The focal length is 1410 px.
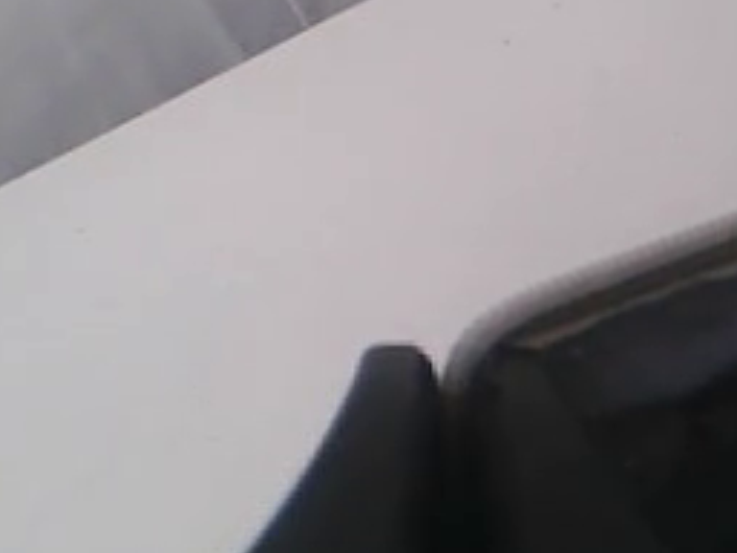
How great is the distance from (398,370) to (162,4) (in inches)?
23.05

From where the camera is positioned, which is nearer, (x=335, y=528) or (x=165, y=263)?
(x=335, y=528)

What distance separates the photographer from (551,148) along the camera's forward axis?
523mm

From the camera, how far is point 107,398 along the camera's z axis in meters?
0.513

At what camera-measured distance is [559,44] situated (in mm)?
563

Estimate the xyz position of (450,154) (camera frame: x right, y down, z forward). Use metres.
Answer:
(0.031, -0.046, 0.540)

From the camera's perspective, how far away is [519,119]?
1.773 feet

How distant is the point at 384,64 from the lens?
0.590 metres

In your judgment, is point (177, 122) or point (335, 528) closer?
point (335, 528)

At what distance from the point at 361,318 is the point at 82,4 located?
9.69 inches

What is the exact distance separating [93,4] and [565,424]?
23.14 inches

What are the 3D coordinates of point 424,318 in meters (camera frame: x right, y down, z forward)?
(0.019, 0.014, 0.488)

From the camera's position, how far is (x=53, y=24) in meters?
0.654

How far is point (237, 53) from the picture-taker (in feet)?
2.328

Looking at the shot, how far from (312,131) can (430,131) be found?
0.053 meters

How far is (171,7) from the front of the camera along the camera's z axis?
675 mm

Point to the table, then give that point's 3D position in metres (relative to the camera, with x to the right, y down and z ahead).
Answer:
(99, 396), at (-0.094, 0.041, 0.515)
